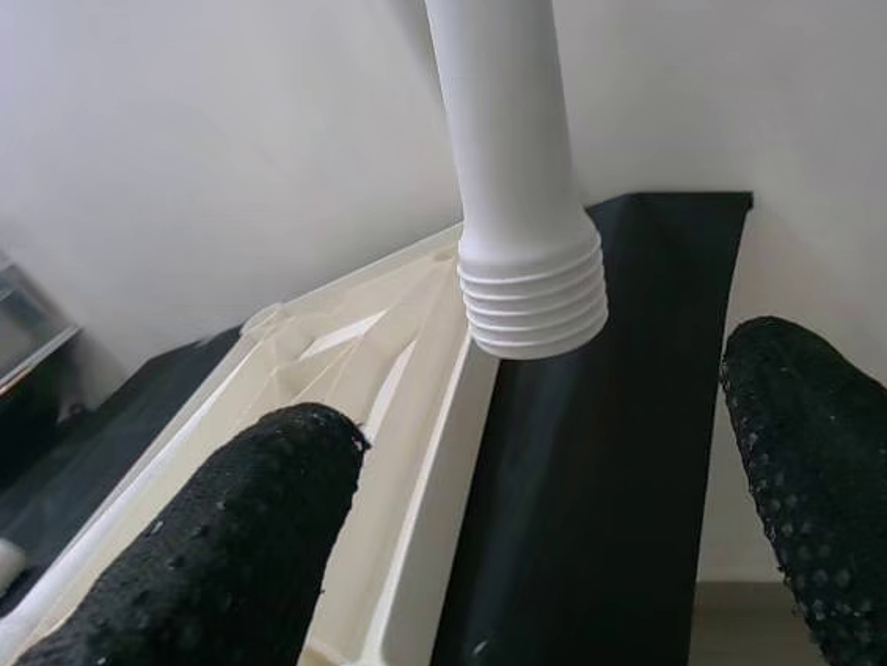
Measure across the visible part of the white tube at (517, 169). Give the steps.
Real span ~ 3.3 cm
Edges: (458, 176), (570, 163)
Span in pixels = sqrt((570 - 458)**2 + (176 - 163)**2) = 113 px
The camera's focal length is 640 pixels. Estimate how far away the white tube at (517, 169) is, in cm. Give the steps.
Depth = focal length * real span / span in pixels = 640 * 3.3 / 113 = 18.7 cm
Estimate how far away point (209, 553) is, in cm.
6.4
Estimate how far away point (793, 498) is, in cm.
7.7
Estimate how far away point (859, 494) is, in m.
0.068
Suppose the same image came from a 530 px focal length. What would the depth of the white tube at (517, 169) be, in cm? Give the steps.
Depth = focal length * real span / span in pixels = 530 * 3.3 / 113 = 15.5 cm
